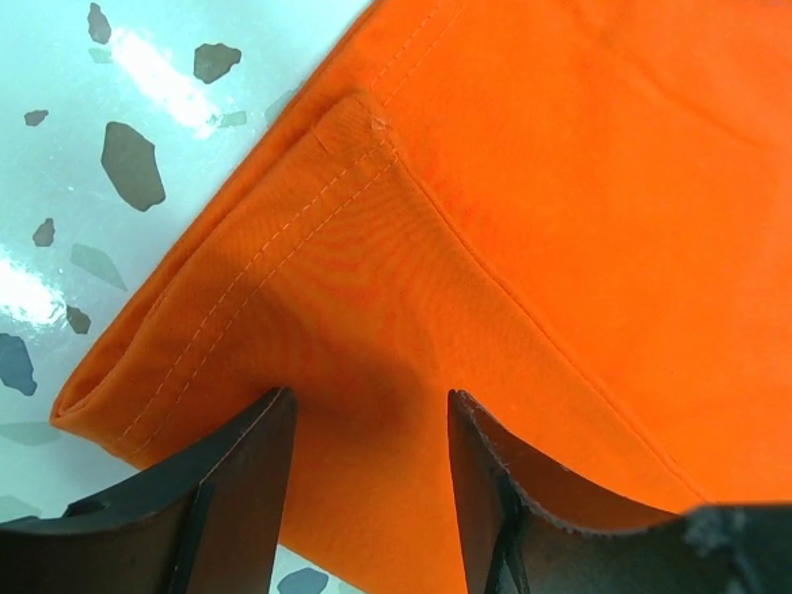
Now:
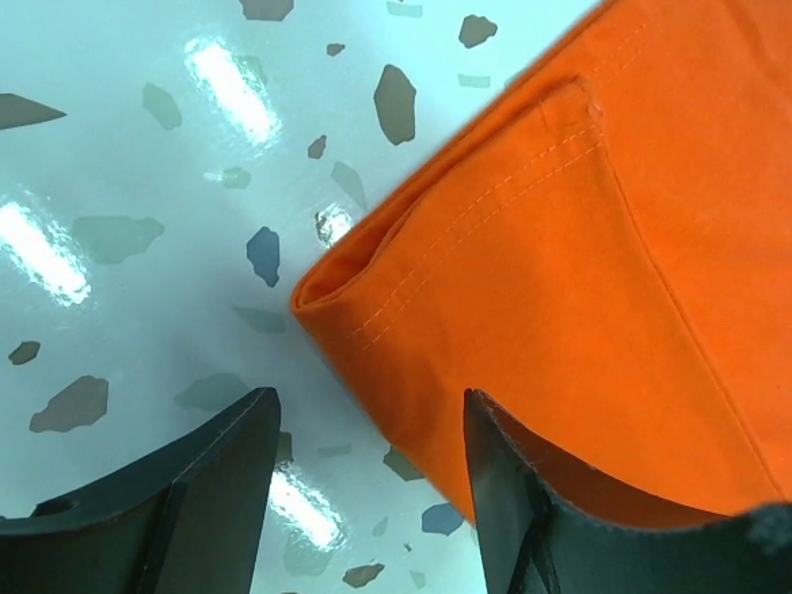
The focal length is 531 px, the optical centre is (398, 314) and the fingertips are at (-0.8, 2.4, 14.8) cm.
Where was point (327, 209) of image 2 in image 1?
[75, 298]
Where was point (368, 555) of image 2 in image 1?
out of view
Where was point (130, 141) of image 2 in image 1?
out of view
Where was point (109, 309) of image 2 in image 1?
out of view
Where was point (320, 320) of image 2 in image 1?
[89, 423]
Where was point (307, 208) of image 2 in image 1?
[49, 302]
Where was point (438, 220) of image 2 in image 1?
[213, 282]
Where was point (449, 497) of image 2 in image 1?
[312, 559]
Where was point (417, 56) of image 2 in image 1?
[144, 105]
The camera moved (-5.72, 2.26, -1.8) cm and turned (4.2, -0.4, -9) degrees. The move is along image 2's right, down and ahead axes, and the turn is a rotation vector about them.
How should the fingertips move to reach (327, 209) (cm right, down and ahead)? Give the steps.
In image 1: (75, 298)
Lens distortion: small
With the camera's turn undone = (75, 298) rotated by (-4.2, 0.4, 9) degrees = (84, 287)
Parallax in x = 84 − 327 = -243 px
Pixels from centre = 84 − 398 = -314 px
Depth = (focal length × move right − pixels from centre × move ahead) ÷ parallax = (531 × (-5.72) − (-314) × (-1.8)) ÷ (-243) = (-3037.32 − 565.2) ÷ (-243) = -3602.52 ÷ (-243) = 14.8 cm
Right of the camera = (x − centre x) × depth ÷ focal length = (327 − 398) × 14.8 ÷ 531 = -2.0 cm
Down from the camera = (y − centre y) × depth ÷ focal length = (209 − 314) × 14.8 ÷ 531 = -2.9 cm
From the fingertips = (right, down, depth) − fingertips = (-2.0, -2.9, 14.8) − (-0.8, 2.4, 14.8) = (-1.2, -5.3, 0.0) cm
Between the fingers? no
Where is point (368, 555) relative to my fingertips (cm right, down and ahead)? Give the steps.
In image 1: out of view, so can't triangulate
Depth by eye ≈ 17.0 cm
Right of the camera = (x − centre x) × depth ÷ focal length = (368 − 398) × 17.0 ÷ 531 = -1.0 cm
Down from the camera = (y − centre y) × depth ÷ focal length = (555 − 314) × 17.0 ÷ 531 = 7.7 cm
From the fingertips = (right, down, depth) − fingertips = (-1.0, 7.7, 17.0) − (-0.8, 2.4, 14.8) = (-0.2, 5.3, 2.2) cm
Between the fingers? no
